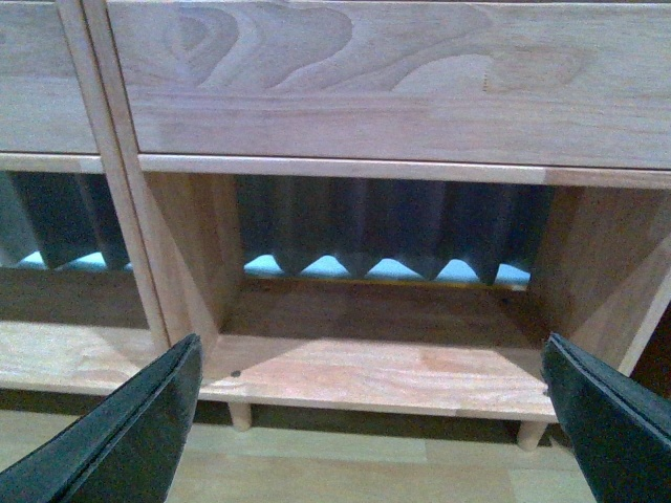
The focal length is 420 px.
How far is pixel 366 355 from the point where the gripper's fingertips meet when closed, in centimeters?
57.5

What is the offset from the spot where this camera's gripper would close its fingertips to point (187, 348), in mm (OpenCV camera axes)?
(-41, -2, -8)

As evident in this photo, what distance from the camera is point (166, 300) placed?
483 millimetres

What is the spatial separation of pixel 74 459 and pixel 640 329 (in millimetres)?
546

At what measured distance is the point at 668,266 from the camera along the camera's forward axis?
1.351 ft

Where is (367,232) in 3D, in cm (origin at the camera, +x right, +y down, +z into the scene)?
(6.1, -4.7, 80.0)

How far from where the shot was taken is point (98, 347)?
65.5 cm

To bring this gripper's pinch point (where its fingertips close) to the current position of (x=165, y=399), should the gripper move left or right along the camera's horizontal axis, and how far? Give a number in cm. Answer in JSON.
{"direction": "left", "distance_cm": 4.1}

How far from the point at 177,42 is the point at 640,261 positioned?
50.7 cm

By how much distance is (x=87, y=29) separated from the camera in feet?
1.09

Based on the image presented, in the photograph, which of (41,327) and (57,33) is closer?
(57,33)

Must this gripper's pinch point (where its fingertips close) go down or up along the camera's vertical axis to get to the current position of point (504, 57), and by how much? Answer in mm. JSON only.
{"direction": "up", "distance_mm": 175}

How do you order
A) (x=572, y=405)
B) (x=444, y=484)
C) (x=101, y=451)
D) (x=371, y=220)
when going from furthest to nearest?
(x=371, y=220) > (x=444, y=484) > (x=572, y=405) > (x=101, y=451)

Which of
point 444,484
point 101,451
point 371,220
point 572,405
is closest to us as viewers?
point 101,451

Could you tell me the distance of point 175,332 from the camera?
1.709ft

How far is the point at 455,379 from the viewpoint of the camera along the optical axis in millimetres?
612

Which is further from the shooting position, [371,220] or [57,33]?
[371,220]

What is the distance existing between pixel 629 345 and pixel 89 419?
55.6 cm

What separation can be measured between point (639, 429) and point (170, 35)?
373 mm

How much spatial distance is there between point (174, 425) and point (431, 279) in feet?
2.50

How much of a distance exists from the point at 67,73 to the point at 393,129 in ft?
0.91

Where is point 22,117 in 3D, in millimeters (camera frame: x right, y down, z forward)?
(-278, -124, 367)

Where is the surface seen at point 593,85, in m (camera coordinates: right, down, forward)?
(0.202, -0.134, 0.323)

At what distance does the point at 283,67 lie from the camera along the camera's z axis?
33.0cm

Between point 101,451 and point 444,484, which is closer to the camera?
point 101,451

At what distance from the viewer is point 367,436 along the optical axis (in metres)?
0.68

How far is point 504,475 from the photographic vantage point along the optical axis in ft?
2.07
